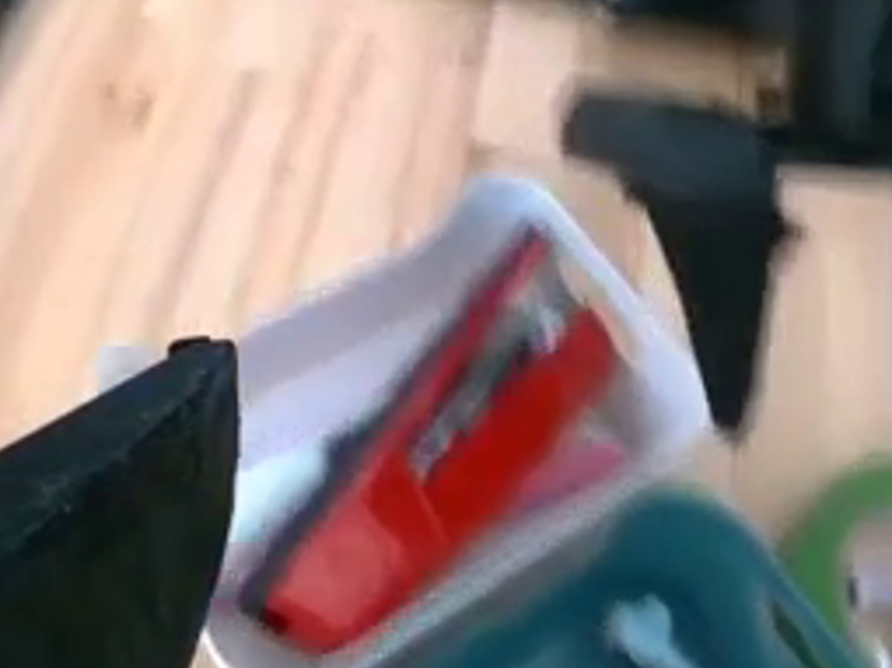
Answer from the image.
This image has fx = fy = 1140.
Q1. Someone sharing the camera's viewpoint is told to glance toward the green tape roll. With 12 o'clock straight ahead, should they glance nearer 3 o'clock or 9 o'clock?
A1. 3 o'clock

Q2. If the photo is flipped horizontally, on which side of the red stapler would the green tape roll appear: right or left?
A2. left

